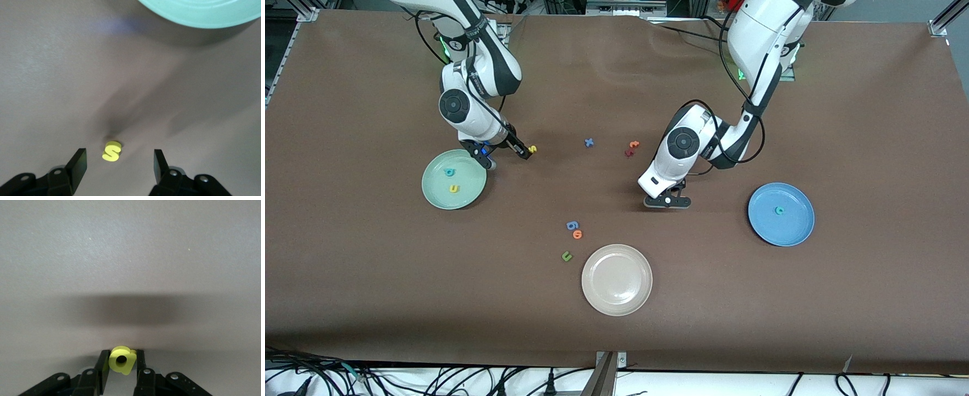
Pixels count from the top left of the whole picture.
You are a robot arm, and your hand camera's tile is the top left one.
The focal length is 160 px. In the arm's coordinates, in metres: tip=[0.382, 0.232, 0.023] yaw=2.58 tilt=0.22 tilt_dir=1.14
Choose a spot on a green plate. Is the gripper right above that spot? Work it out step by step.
Green plate: pixel (204, 14)
Where the gripper would land: (121, 137)
Error right in the image ~ 0.078 m
Error up in the image ~ 0.134 m
Image right, in the arm's axes = (cos(yaw), sin(yaw)) = (cos(2.58), sin(2.58)) = (-0.846, 0.533)
Image up, in the arm's axes = (-sin(yaw), cos(yaw)) = (-0.533, -0.846)
Move = error right * image right + error up * image up = 0.078 * (-0.846, 0.533) + 0.134 * (-0.533, -0.846) = (-0.137, -0.072) m
New position = tip + move = (0.382, 0.232) + (-0.137, -0.072) = (0.245, 0.160) m
Distance to move = sqrt((-0.137)**2 + (-0.072)**2) = 0.155 m
Lined up (within 0.02 m)? 0.155 >= 0.02, so no
